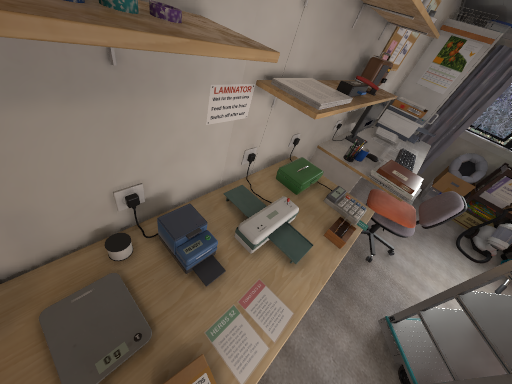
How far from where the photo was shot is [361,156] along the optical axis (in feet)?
5.213

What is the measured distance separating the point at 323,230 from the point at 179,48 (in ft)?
2.934

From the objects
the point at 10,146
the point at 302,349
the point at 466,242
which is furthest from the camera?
the point at 466,242

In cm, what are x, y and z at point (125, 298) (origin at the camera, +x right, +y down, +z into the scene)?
(-35.0, 28.6, 55.3)

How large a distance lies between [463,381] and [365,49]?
5.979 feet

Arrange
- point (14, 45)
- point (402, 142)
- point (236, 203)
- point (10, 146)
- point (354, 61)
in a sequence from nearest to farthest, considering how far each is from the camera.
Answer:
point (14, 45) → point (10, 146) → point (236, 203) → point (354, 61) → point (402, 142)

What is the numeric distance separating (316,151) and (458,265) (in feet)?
7.110

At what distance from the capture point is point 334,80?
116.8cm

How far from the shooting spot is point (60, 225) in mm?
555

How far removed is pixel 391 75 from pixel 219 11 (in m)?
2.139

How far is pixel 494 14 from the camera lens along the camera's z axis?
216.6cm

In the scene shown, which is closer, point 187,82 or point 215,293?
point 187,82

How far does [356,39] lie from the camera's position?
107.2cm

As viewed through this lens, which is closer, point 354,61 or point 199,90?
point 199,90

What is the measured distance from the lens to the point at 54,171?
466 mm

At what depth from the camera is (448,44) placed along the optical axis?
215.2 cm

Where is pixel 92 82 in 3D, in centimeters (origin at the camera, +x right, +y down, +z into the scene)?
(-33.0, -22.1, 41.7)

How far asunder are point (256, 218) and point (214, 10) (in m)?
0.624

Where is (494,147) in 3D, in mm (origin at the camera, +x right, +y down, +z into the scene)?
(3179, -593, 2749)

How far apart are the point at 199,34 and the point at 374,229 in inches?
88.12

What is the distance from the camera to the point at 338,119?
1666 millimetres

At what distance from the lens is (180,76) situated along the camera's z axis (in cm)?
53.7

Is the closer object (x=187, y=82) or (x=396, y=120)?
(x=187, y=82)
